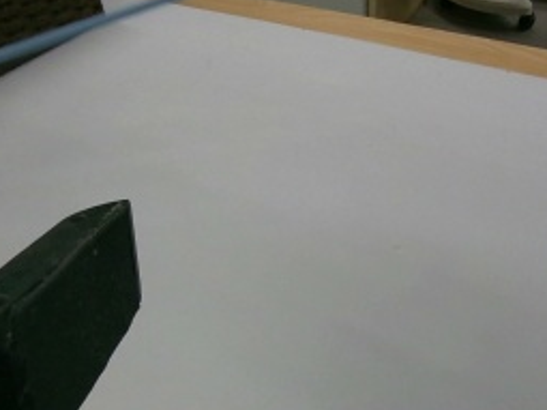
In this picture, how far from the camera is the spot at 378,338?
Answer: 22.0cm.
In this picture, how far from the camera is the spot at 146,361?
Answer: 22.6cm.
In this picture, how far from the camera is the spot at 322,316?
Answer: 23.2cm.
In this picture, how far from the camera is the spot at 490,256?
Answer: 24.5cm.
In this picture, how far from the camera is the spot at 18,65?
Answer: 45.5cm.
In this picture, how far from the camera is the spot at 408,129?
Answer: 32.9cm.
